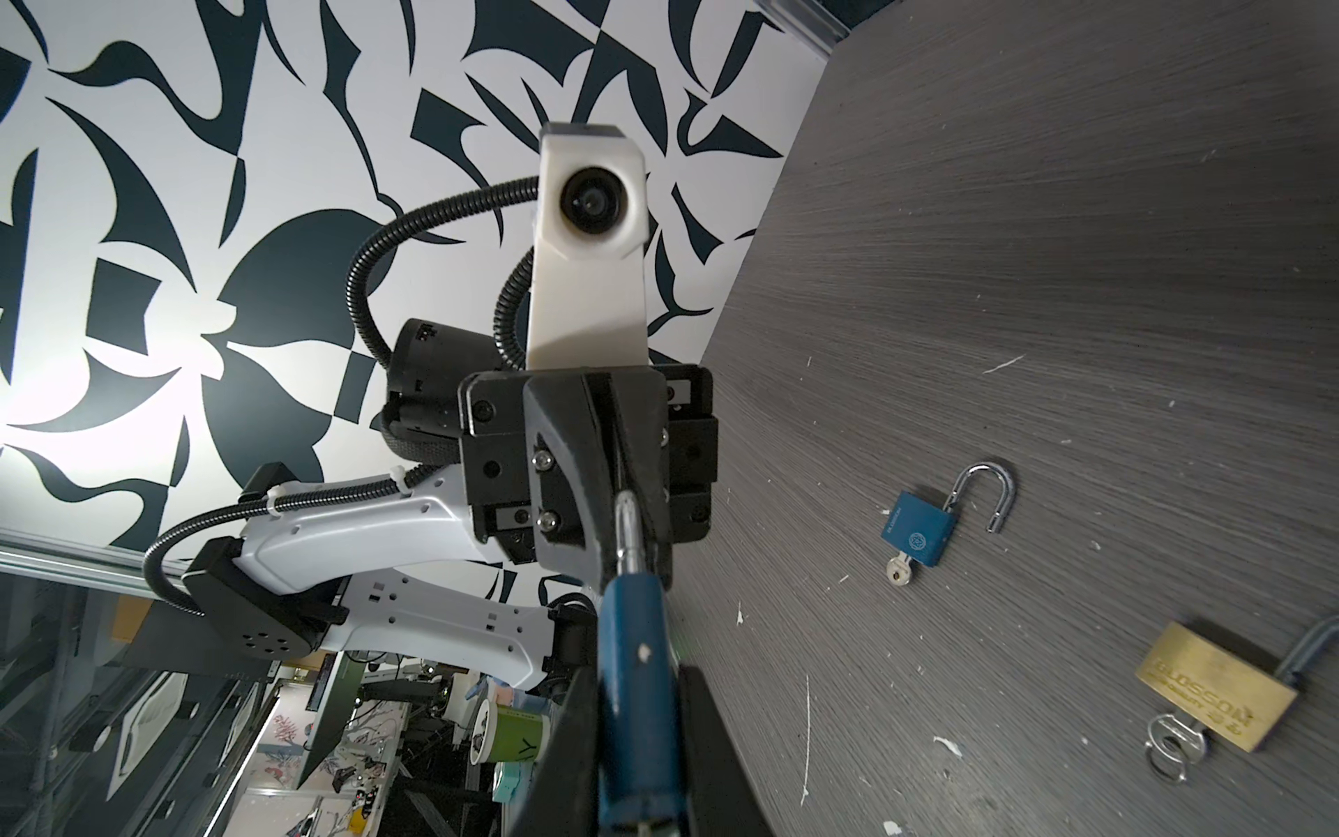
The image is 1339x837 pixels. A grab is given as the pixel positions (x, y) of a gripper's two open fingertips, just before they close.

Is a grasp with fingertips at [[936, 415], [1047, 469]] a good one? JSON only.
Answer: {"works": false, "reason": "misses"}

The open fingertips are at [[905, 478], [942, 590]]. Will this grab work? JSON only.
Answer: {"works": true}

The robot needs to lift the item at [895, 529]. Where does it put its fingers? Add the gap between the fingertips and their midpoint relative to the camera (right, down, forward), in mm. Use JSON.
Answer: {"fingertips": [[886, 488], [976, 573]], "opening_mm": 83, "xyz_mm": [188, 62, 308]}

